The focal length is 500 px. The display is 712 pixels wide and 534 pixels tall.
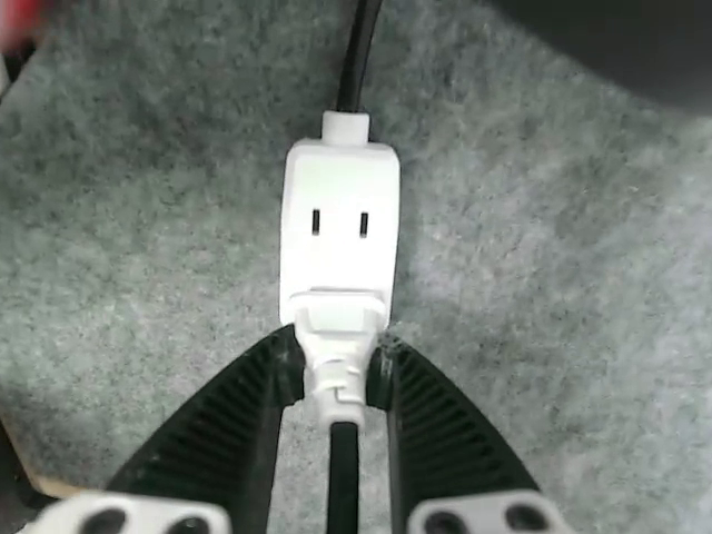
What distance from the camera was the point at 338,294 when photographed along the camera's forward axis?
5.03 inches

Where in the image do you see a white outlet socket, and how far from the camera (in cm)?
(339, 228), 13.1 cm

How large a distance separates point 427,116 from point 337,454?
0.09 m

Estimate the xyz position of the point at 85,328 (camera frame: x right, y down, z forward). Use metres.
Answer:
(-0.084, 0.021, 0.160)

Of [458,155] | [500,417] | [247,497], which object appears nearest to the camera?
[247,497]

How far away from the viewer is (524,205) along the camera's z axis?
152 mm

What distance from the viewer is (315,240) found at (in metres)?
0.13

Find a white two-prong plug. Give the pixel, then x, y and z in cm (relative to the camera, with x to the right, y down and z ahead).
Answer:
(335,335), at (-0.4, 1.8, 12.2)

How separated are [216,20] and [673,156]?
0.441 ft

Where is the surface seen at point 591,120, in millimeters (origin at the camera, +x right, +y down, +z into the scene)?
(68, -40, 144)

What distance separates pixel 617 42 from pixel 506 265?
0.07 meters

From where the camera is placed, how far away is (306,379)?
12.2 centimetres

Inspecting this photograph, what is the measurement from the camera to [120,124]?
0.453 feet

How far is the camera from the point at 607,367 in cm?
17.4

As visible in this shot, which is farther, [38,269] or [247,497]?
[38,269]

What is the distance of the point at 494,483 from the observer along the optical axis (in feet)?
0.27

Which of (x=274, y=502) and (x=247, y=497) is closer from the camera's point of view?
(x=247, y=497)

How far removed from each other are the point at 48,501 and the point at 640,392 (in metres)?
0.22

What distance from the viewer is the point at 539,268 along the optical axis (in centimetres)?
16.0
